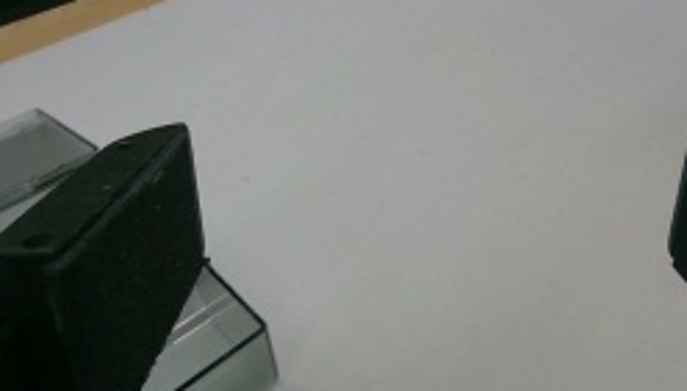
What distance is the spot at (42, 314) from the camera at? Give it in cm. about 6.9 cm
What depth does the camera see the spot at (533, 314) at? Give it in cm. about 24.2 cm
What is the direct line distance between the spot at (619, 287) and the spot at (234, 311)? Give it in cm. about 15.9 cm
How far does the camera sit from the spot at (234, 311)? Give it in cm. about 21.3 cm
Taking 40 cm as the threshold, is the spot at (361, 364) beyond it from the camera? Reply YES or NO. NO
